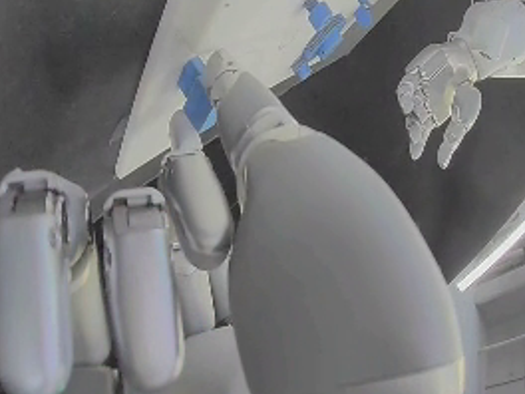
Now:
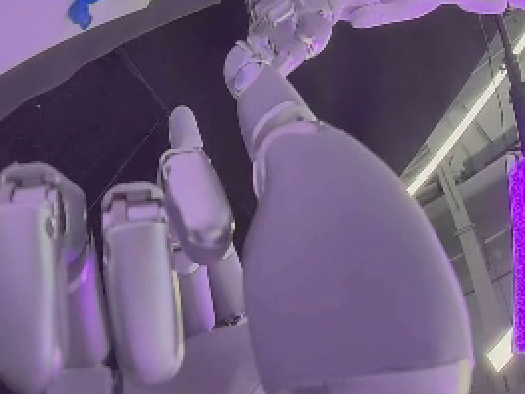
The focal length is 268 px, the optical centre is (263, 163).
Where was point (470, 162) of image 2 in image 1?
out of view
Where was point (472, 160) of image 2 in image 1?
out of view
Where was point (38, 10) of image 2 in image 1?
[269, 71]
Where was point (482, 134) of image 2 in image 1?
out of view
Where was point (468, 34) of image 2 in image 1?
out of view
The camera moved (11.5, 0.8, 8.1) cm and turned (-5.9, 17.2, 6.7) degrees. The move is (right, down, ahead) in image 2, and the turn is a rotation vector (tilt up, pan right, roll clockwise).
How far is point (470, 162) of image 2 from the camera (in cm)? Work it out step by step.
Same point in image 1: out of view, so can't triangulate
Depth ≈ 262.6 cm
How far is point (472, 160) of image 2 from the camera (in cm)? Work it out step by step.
Same point in image 1: out of view, so can't triangulate
Depth ≈ 261.0 cm
